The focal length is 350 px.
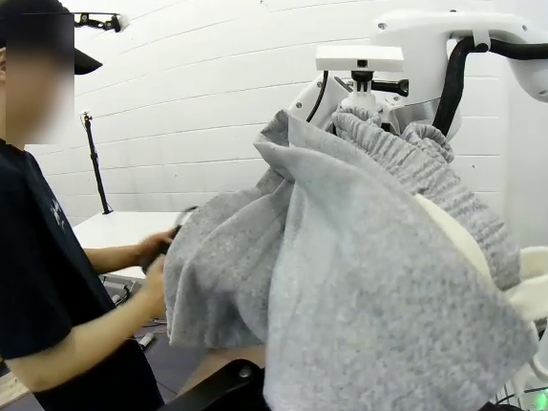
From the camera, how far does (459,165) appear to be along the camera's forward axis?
1476 millimetres

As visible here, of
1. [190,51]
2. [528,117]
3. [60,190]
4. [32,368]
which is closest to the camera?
[32,368]

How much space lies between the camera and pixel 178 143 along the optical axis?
1.895 metres

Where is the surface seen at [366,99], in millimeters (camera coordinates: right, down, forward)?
(87, -99, 308)

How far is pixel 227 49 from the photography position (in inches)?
63.50

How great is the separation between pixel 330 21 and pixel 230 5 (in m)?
0.506

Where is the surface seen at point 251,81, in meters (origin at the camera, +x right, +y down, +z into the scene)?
(-0.110, -0.614, 1.640)

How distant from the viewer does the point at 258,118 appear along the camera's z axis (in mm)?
1697

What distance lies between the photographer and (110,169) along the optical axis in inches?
84.05

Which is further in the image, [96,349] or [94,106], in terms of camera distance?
[94,106]

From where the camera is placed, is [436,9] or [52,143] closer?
[436,9]

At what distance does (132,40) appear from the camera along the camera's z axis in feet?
5.678

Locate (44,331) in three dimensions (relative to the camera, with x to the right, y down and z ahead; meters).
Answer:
(-0.343, 0.185, 0.411)

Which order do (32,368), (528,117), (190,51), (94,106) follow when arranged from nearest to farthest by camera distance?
(32,368) → (528,117) → (190,51) → (94,106)

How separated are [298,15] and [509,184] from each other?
129.3 cm

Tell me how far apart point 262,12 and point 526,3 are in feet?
4.317

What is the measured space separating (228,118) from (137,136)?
637 mm

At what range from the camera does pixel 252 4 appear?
4.890 ft

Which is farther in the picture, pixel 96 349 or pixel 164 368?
pixel 164 368

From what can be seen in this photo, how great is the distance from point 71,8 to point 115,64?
0.593m

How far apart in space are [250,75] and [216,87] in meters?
0.199

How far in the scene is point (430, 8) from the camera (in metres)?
1.290

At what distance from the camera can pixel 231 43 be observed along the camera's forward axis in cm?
159.6
